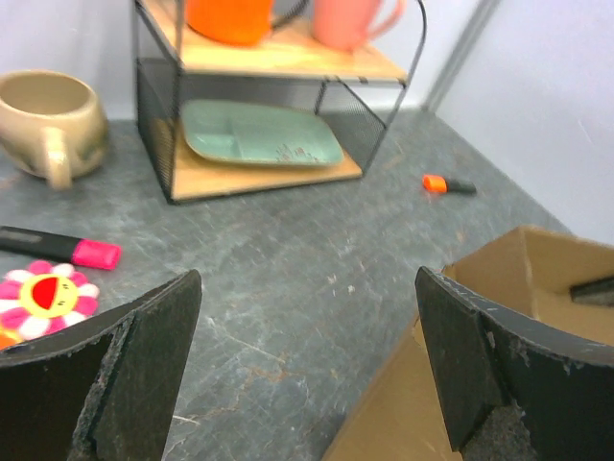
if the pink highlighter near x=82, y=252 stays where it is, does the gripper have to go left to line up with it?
Yep.
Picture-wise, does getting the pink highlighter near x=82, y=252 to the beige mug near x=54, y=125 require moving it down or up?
Up.
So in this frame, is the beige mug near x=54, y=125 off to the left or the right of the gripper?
Left.
